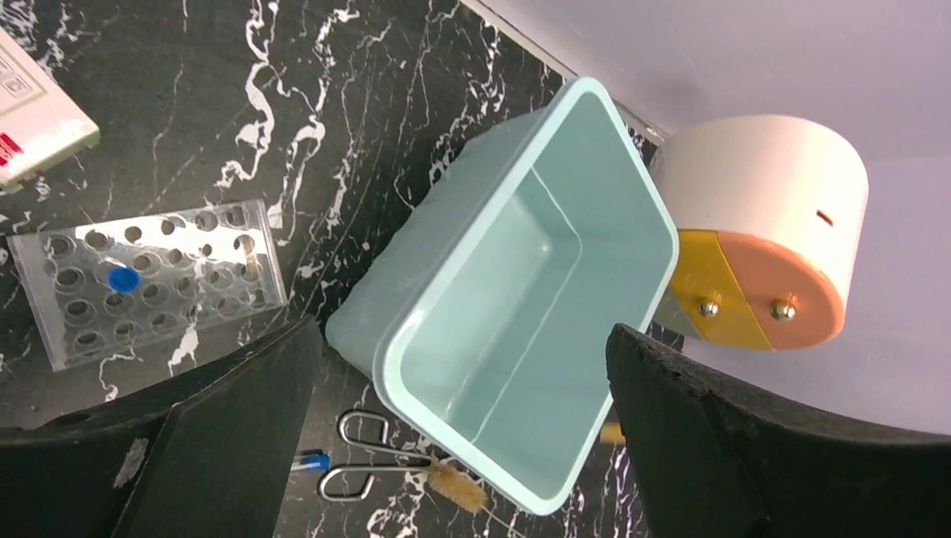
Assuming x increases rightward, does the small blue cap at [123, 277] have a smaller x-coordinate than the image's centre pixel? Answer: yes
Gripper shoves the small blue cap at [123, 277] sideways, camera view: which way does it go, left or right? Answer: left
